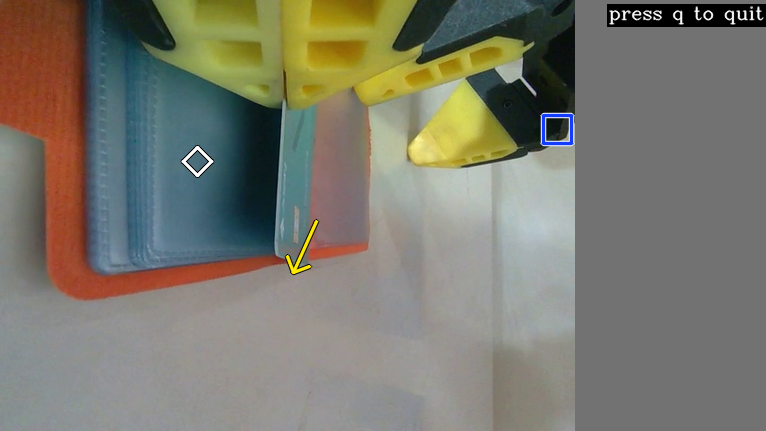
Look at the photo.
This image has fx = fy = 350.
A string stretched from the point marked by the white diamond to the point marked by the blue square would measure 212 millimeters.
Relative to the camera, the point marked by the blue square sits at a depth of 200 millimeters.
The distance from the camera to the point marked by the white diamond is 88 millimeters.
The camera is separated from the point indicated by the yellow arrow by 136 millimeters.
